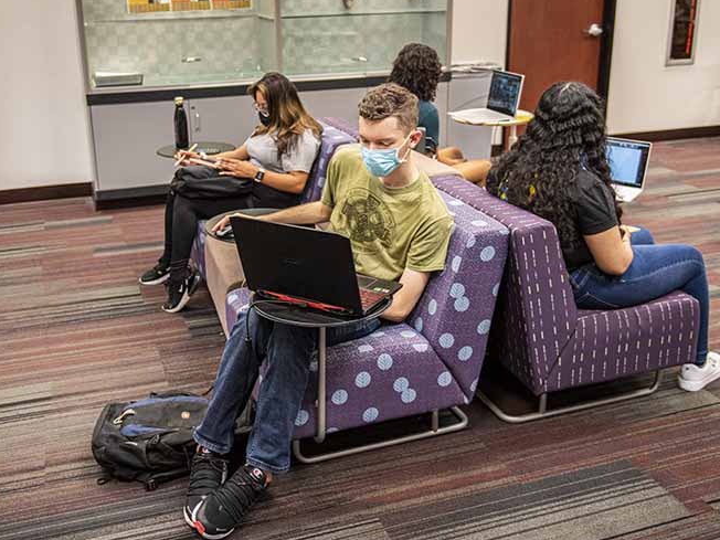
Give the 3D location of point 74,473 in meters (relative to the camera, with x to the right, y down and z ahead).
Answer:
(-0.91, 0.65, 2.91)

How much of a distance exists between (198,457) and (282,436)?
0.29m

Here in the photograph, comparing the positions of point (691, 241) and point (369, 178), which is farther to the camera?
point (691, 241)

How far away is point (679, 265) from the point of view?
3210mm

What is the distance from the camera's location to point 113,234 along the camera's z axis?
530 cm

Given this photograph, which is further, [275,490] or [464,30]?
[464,30]

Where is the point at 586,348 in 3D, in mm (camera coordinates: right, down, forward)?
(775, 268, 3051)

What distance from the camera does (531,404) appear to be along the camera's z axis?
3.29 metres

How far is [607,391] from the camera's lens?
3383mm

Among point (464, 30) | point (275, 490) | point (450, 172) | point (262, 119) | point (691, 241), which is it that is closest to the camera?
point (275, 490)

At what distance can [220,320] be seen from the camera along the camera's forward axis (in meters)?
3.88

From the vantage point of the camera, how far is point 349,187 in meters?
3.04

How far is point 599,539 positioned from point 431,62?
102 inches

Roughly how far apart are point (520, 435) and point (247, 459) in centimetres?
97

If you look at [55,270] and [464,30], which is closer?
[55,270]

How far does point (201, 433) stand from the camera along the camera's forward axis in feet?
9.03

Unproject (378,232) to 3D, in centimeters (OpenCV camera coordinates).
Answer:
(6, -12, 293)

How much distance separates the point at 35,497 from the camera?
2.79m

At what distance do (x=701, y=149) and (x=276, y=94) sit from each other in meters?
4.78

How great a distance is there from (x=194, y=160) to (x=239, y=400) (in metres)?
1.67

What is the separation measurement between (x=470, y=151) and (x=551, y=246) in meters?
3.85

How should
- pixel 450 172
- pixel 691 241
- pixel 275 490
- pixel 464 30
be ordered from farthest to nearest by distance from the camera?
pixel 464 30 > pixel 691 241 > pixel 450 172 > pixel 275 490

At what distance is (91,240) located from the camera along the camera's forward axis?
5203mm
